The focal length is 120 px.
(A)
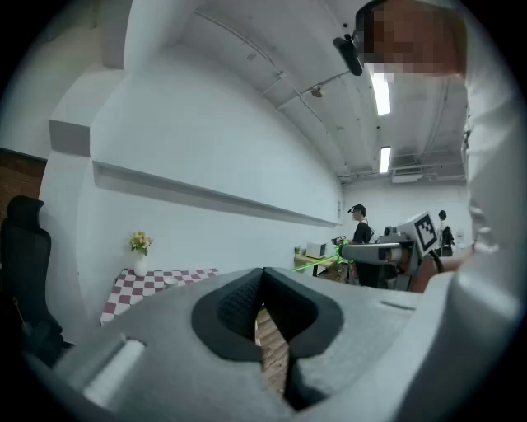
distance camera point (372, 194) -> 12.1 feet.
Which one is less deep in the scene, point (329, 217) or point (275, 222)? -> Point (275, 222).
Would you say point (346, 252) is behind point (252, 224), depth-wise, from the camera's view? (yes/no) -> No.
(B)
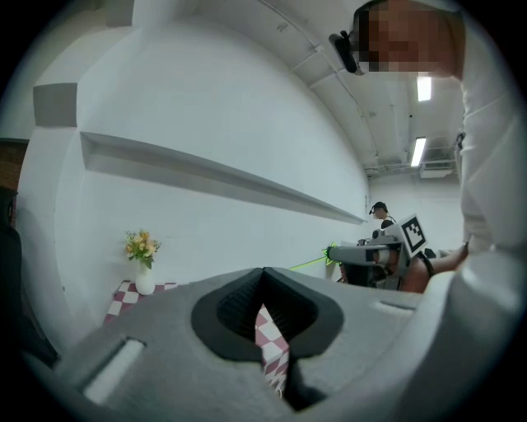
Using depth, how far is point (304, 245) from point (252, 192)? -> 2.9 feet.
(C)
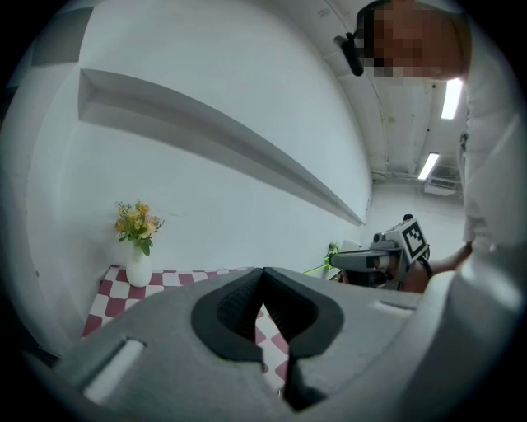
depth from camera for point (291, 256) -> 3.7 feet.
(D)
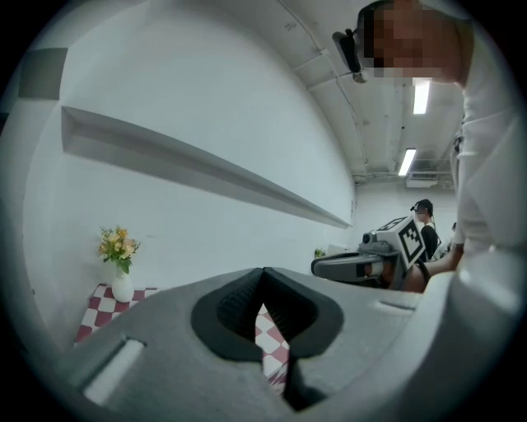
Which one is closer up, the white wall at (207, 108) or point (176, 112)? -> Point (176, 112).
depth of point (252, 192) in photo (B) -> 3.1 feet.
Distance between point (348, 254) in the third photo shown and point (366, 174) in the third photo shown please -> 11.1 feet.
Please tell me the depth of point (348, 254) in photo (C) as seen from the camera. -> 0.6 feet.
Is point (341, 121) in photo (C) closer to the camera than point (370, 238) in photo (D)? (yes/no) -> No.
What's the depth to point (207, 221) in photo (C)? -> 1.9 feet.
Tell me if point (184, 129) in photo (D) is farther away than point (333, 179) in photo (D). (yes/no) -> No.
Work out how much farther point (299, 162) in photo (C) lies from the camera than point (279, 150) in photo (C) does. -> 0.3 feet.
